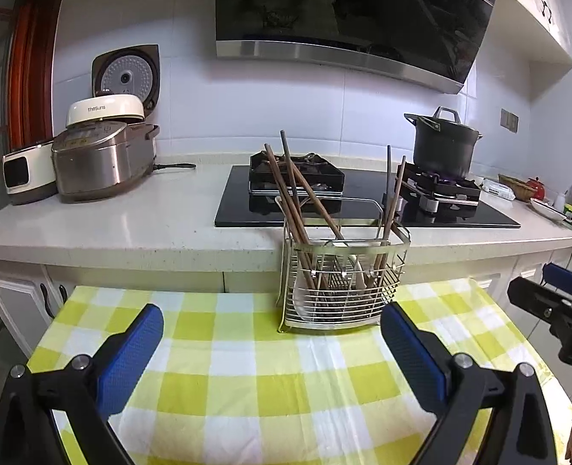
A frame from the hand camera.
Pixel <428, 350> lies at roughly 7.6 centimetres from the camera.
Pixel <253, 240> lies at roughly 39.0 centimetres from the camera.
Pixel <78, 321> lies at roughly 30.5 centimetres from the camera.
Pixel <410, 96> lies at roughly 85.3 centimetres from the camera.
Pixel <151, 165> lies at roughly 69.1 centimetres from the camera.
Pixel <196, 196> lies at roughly 56.0 centimetres from the camera.
